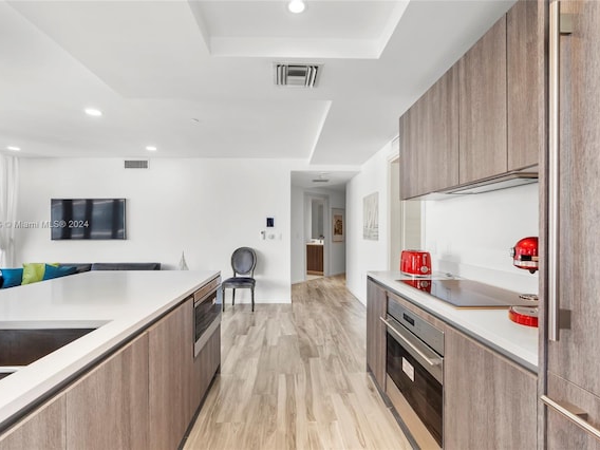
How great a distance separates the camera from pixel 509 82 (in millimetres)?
1290

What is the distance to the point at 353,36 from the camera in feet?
6.09

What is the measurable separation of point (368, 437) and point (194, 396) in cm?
110

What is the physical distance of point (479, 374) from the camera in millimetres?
1134

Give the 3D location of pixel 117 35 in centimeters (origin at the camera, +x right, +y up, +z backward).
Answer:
(-101, 105, -162)

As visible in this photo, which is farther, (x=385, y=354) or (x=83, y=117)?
(x=83, y=117)

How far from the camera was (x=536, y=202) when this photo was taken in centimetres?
165

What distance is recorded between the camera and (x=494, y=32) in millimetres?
1380

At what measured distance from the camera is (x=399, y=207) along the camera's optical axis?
389 cm

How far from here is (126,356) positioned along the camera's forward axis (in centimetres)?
106

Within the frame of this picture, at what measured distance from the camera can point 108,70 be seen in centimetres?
197

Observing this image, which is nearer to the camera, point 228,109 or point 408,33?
point 408,33

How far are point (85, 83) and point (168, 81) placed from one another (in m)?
1.01

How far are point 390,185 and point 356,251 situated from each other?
206cm

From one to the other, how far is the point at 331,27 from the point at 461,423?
6.96 ft

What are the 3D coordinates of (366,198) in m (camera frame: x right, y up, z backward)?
(1.09, 0.45, -4.98)

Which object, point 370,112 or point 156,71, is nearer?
point 156,71

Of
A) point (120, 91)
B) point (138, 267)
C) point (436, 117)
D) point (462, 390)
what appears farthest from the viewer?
point (138, 267)

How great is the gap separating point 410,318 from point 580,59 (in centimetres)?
137

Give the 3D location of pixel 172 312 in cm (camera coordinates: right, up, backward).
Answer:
(-66, -45, -151)

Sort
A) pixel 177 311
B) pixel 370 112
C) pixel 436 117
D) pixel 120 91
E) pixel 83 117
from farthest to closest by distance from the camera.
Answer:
pixel 83 117 → pixel 370 112 → pixel 120 91 → pixel 436 117 → pixel 177 311

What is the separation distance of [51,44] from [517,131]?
2839 mm

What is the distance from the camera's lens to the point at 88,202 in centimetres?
513
